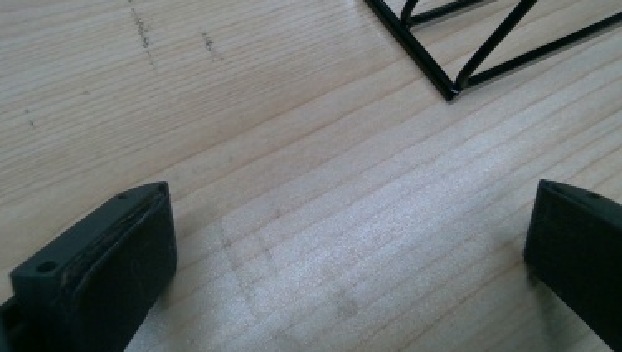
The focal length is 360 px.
Input: please estimate depth for the spot at pixel x=259, y=286
[A] 9 cm [B] 13 cm
Output: [A] 9 cm
Input: How far off is the spot at pixel x=506, y=181 from whoever took this picture?
[A] 10 cm [B] 21 cm
Output: [A] 10 cm
Input: How far is the spot at pixel x=596, y=324 from me, looking through this camera?
[A] 7 cm [B] 10 cm
Output: [A] 7 cm
Input: Straight-line distance, the spot at pixel x=546, y=60 to the spot at pixel x=357, y=205?
[A] 9 cm [B] 13 cm [C] 19 cm [D] 27 cm
Output: [A] 9 cm
